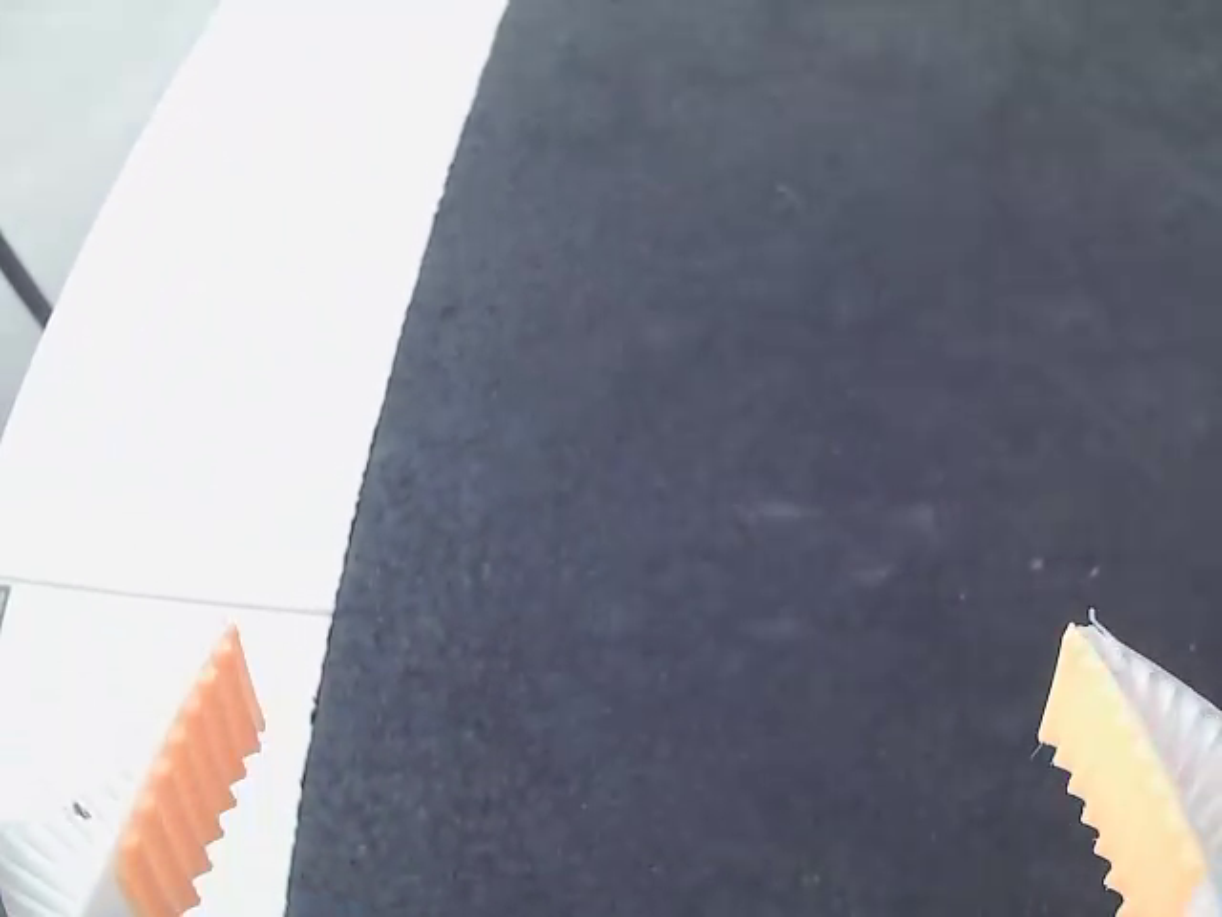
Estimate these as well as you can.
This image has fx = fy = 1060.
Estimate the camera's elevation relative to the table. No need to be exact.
0.39 m
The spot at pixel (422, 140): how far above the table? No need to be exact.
0.00 m
